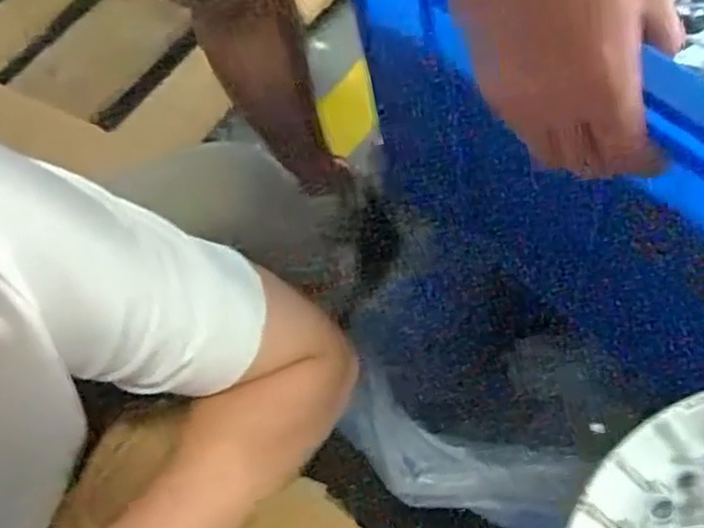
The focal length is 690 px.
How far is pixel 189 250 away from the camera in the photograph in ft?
1.295

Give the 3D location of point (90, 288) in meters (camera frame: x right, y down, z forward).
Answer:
(-0.119, 0.014, 0.336)

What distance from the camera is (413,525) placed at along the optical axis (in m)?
0.447

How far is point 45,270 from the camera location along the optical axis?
1.048 feet

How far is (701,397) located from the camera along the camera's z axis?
11.67 inches

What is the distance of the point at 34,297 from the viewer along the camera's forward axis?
31.4 centimetres

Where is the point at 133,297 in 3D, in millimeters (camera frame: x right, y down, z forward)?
(-105, 19, 355)

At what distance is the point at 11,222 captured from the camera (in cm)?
31.2

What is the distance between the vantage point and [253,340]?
0.417m

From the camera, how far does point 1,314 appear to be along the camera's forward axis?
0.308 m

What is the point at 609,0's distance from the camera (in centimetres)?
28.5
